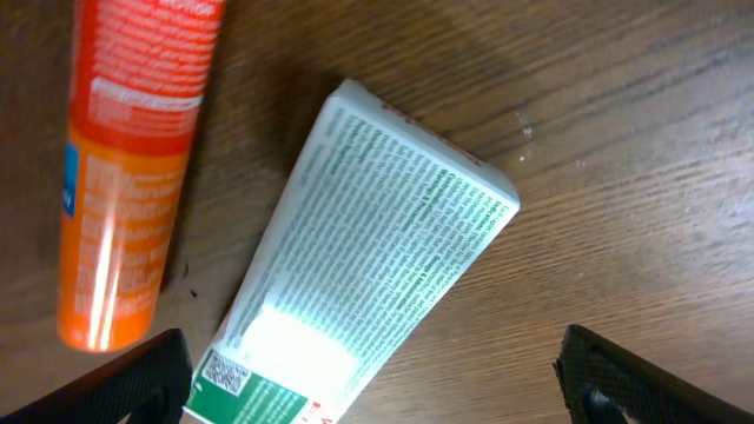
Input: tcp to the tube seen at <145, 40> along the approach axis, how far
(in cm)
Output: 1.6 cm.
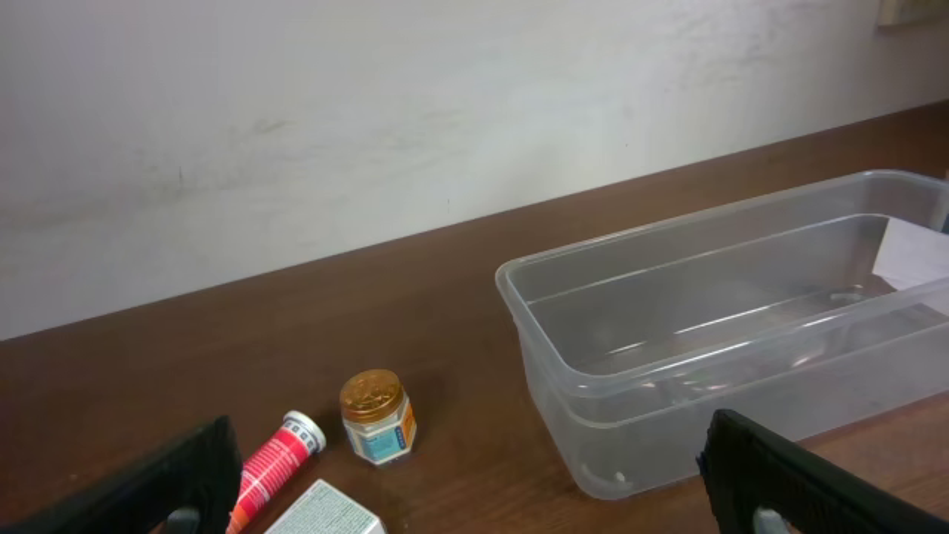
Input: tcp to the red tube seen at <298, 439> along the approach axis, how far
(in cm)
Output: 15.7 cm.
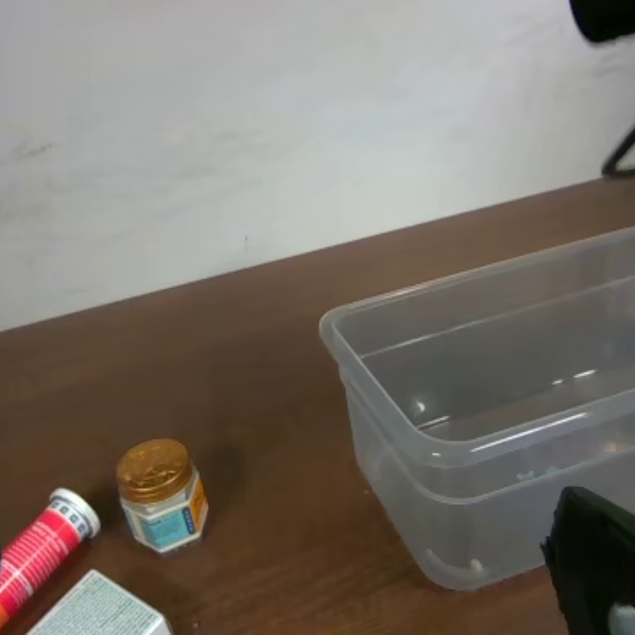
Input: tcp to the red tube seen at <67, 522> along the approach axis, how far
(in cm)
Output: 15.7 cm.
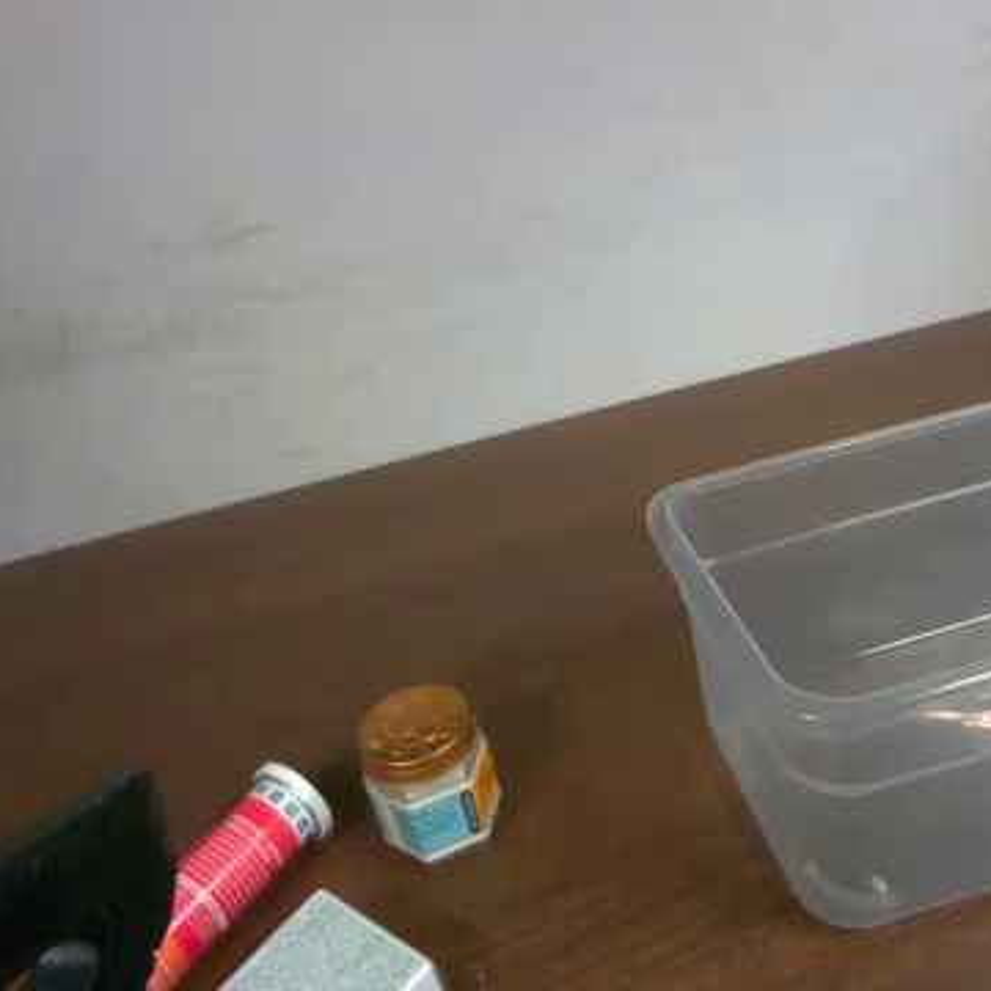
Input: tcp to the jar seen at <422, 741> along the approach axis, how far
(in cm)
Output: 15.9 cm.
